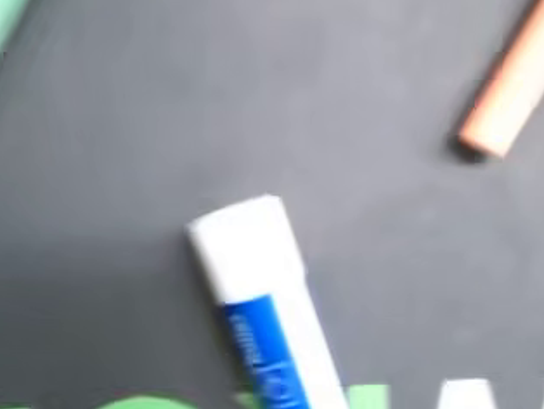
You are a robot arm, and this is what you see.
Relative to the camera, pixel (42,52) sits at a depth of 12.9 cm.
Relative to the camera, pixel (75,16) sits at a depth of 12.8 cm.
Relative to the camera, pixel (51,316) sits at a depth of 13.4 cm.
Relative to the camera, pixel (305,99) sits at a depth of 12.7 cm.
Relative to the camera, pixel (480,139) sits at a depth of 11.9 cm.
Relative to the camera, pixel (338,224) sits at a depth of 12.9 cm.
